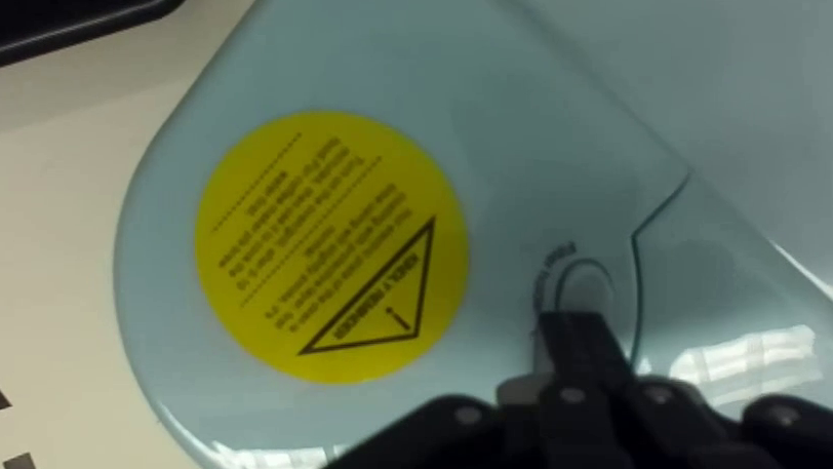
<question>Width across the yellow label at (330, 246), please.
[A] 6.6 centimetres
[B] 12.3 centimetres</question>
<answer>[A]</answer>
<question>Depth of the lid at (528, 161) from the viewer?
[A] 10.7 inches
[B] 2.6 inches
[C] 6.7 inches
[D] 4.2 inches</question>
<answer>[C]</answer>
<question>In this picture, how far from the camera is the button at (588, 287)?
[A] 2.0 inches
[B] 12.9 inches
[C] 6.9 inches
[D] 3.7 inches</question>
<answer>[C]</answer>
